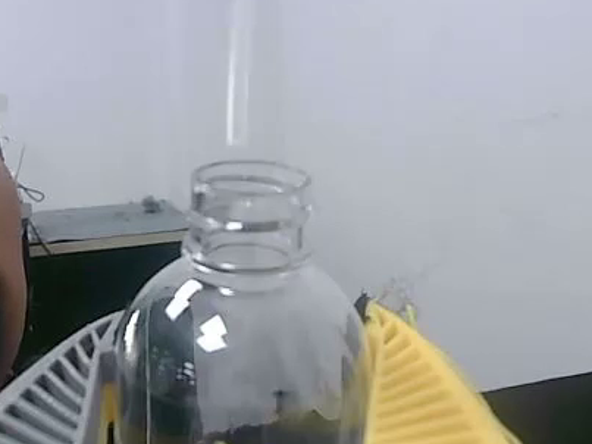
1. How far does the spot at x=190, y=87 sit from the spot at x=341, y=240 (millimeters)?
703
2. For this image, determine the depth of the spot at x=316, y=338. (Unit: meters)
0.113
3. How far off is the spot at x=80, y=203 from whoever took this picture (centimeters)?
174.4
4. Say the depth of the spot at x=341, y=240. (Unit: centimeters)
126.3
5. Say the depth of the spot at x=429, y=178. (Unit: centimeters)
103.5
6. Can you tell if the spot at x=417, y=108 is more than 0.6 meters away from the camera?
Yes.
